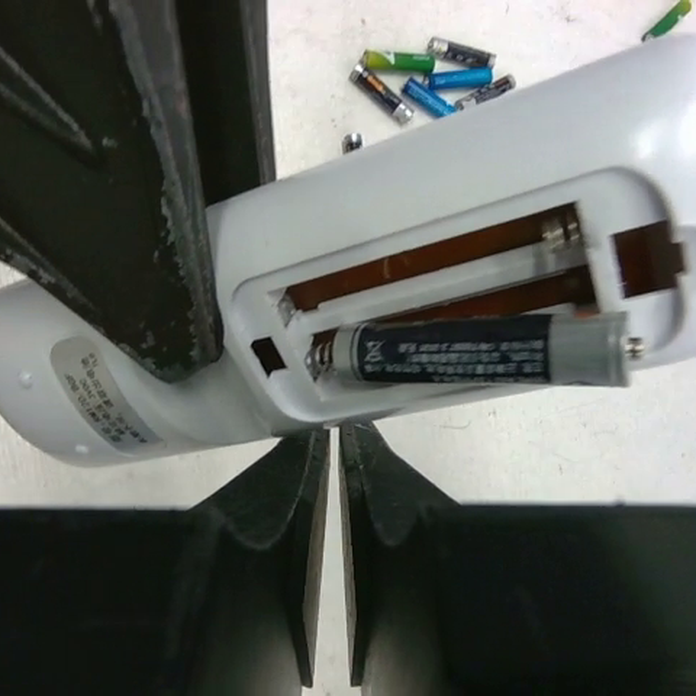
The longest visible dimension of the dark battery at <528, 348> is 4.9 cm.
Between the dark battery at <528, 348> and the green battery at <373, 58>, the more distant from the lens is the green battery.
